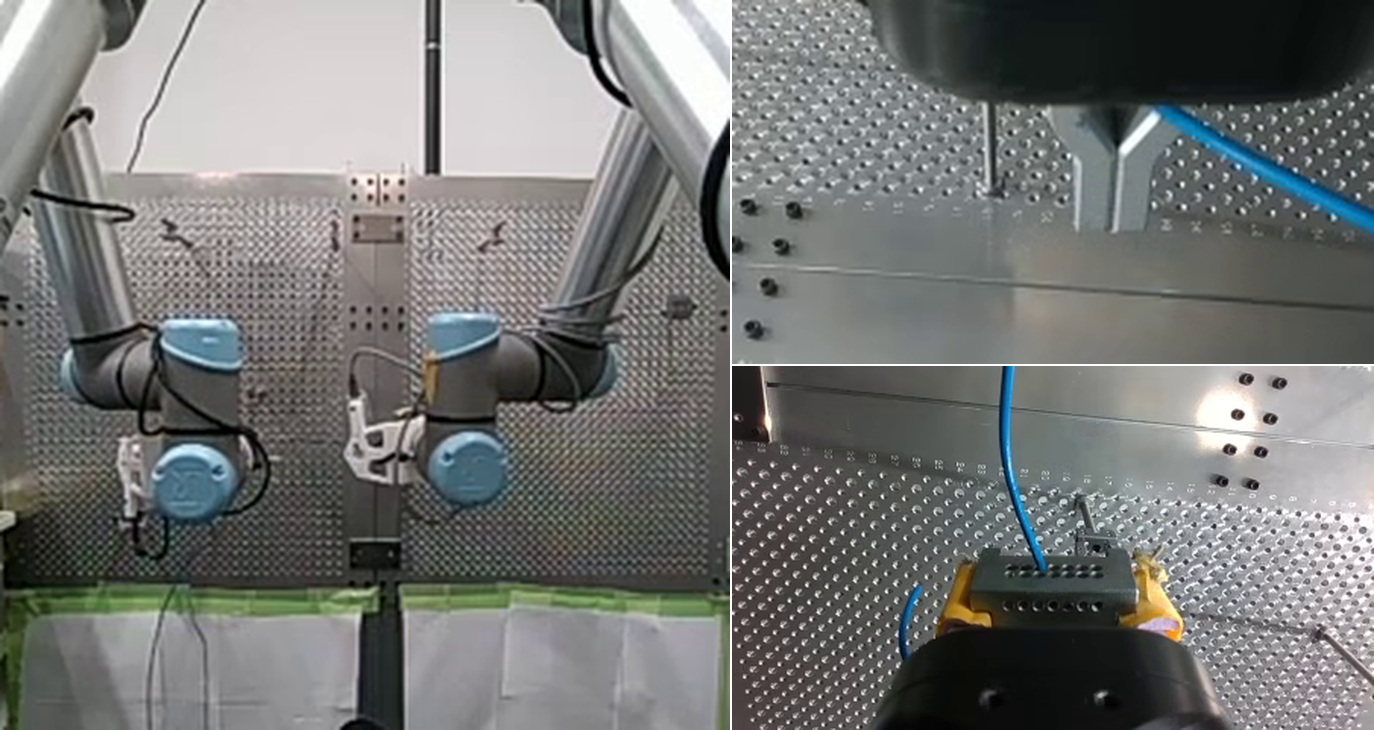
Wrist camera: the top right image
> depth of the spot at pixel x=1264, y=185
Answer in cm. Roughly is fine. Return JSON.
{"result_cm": 60}
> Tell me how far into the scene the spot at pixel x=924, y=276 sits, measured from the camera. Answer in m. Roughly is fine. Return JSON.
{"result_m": 0.54}
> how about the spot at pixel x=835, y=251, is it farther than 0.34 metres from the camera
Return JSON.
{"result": true}
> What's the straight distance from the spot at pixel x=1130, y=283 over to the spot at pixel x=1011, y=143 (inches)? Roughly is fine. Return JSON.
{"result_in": 6}
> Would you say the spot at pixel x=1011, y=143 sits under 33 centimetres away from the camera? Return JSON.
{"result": false}
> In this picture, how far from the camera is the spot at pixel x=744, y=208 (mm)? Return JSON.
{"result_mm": 571}
